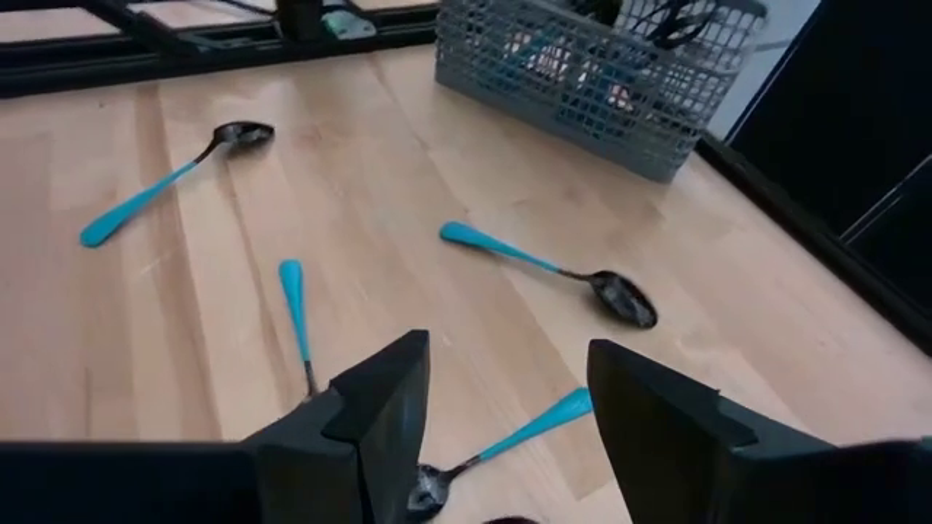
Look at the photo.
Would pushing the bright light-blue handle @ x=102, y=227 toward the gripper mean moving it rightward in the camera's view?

yes

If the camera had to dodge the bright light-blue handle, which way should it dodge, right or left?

right

